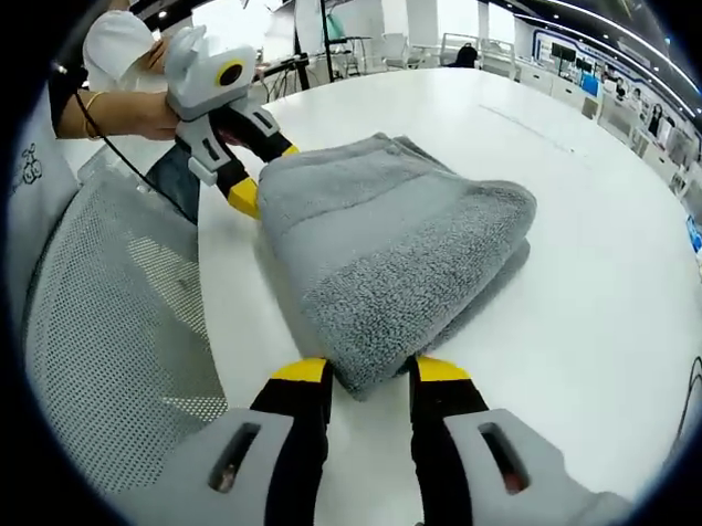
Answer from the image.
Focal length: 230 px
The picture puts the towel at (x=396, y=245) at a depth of 13.6 cm.
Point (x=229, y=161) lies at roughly 16.9 cm from the camera.
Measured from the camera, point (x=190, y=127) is 14.6 cm away.
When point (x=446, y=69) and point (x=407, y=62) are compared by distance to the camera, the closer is point (x=446, y=69).
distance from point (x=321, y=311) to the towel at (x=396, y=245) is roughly 5.7 cm
